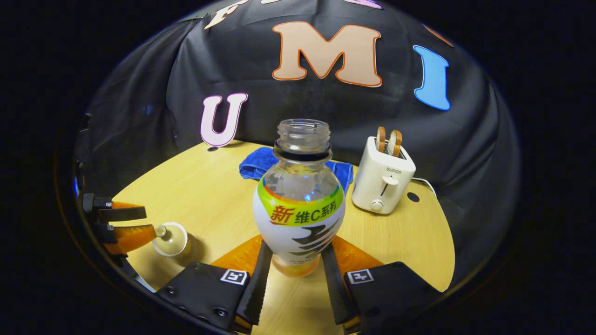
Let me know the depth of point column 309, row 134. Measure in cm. Somewhere near 7.3 centimetres.
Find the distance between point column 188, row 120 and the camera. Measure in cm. Roughly 68.7 centimetres from the viewpoint.
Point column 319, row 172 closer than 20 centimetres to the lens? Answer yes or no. yes
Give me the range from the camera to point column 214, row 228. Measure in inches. I'd say 10.6 inches.
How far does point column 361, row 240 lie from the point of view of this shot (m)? 0.275 metres.
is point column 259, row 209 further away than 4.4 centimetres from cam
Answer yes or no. yes
